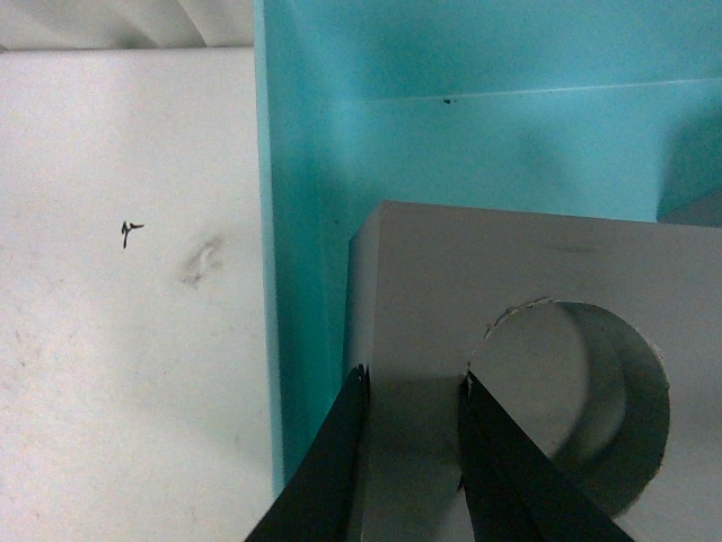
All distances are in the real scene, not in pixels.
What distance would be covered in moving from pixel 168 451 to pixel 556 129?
264 millimetres

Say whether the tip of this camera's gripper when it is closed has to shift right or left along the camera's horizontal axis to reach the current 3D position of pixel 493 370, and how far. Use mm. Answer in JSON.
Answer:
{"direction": "right", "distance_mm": 26}

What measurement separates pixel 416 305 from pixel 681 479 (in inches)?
2.79

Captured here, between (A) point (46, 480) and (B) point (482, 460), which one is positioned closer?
(B) point (482, 460)

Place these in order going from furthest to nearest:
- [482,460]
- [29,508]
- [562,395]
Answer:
1. [29,508]
2. [562,395]
3. [482,460]

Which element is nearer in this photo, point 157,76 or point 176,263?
point 176,263

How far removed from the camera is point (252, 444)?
21.9 cm

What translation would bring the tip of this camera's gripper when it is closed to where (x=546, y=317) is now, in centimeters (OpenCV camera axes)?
(4.1, -1.1, 1.8)

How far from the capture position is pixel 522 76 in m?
0.240

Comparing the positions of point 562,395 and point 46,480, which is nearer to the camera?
point 562,395

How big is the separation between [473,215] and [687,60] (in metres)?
0.226

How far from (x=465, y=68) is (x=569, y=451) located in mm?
190

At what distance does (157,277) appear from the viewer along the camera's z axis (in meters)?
0.236

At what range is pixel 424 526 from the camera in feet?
0.303

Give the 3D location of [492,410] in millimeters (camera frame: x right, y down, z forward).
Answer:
(25, 25, 84)

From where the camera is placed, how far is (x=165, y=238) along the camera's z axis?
240 mm

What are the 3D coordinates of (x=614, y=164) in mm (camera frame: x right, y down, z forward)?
(139, -62, 244)

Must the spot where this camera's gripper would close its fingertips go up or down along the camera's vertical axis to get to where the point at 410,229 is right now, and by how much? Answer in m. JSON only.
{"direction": "up", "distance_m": 0.032}

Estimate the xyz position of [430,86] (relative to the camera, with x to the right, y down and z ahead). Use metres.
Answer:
(0.038, -0.103, 0.241)

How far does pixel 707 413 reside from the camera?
100mm

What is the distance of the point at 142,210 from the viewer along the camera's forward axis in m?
0.244

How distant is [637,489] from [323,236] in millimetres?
170

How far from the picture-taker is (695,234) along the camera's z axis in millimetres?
100

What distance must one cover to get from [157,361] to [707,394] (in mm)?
222

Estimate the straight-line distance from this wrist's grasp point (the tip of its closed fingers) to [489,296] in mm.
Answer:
26

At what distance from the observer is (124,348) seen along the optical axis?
0.229 metres

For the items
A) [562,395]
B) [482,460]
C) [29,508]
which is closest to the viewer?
[482,460]
